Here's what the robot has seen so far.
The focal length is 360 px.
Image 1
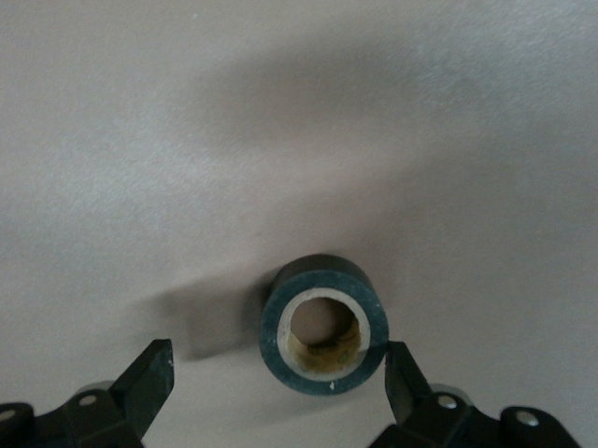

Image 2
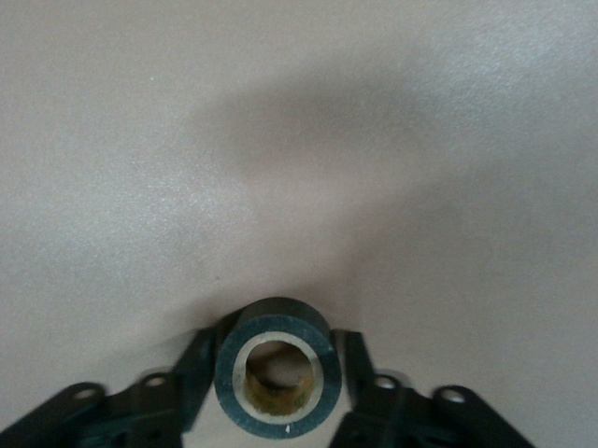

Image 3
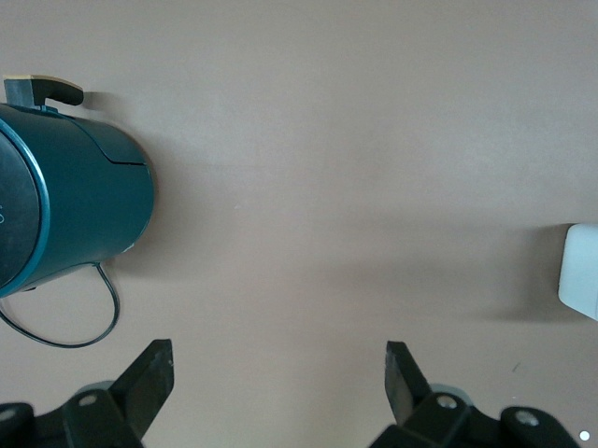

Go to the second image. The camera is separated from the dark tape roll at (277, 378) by 6.0 inches.
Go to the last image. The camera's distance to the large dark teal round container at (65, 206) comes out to 14.8 inches.
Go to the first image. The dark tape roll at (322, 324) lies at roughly 5.9 inches from the camera.
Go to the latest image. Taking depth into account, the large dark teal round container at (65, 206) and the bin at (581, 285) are 27.8 inches apart.
